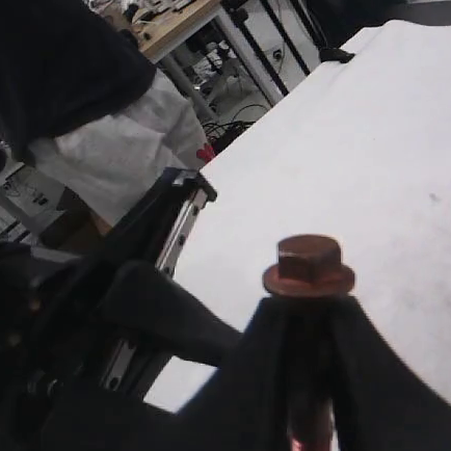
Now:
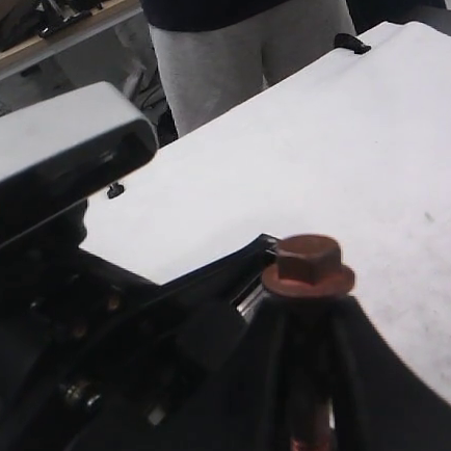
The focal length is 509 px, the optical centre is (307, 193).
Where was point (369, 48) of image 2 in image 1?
[353, 55]
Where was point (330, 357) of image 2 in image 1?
on the gripper
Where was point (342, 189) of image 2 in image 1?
[347, 190]
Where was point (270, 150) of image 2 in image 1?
[274, 169]
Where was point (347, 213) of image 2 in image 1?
[355, 211]
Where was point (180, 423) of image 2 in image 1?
on the gripper
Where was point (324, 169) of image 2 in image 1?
[327, 175]
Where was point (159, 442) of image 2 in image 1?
on the gripper
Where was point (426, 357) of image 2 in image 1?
out of view
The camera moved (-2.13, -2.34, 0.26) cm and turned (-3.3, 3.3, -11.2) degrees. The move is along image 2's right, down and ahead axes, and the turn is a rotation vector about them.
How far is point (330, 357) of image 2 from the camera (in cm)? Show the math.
Match in image 1: it moves with the camera, so can't triangulate
Depth by eye ~ 11.0 cm
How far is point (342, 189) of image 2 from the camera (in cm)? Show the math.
Match in image 1: (347, 190)
Lens distortion: small
Corrected for the turn = (347, 190) rotated by (3.3, -3.3, 11.2) degrees = (320, 166)
Shift in y = 166 - 189 = -23 px
Pixels from centre = 166 - 193 = -27 px
Depth = (focal length * move down - pixels from centre * move ahead) / shift = (509 * (-2.34) - (-27) * 0.26) / (-23) = (-1191.06 - (-7.02)) / (-23) = -1184.04 / (-23) = 51.5 cm
